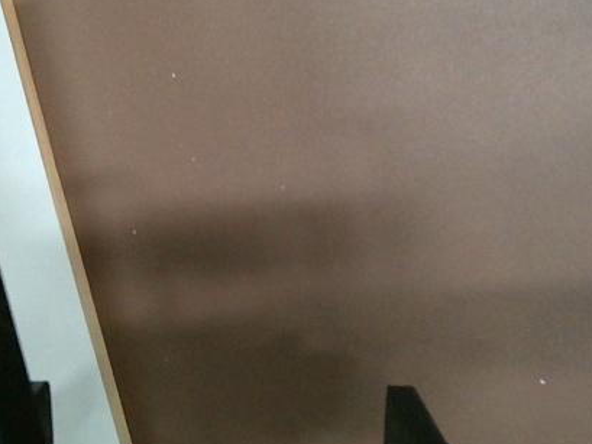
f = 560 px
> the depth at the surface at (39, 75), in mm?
259 mm
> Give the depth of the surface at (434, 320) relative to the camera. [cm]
24.7 cm
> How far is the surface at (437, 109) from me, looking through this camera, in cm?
22.9 cm
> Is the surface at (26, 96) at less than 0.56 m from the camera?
yes
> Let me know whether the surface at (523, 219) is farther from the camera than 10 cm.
yes
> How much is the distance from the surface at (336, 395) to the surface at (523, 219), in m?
0.114 m
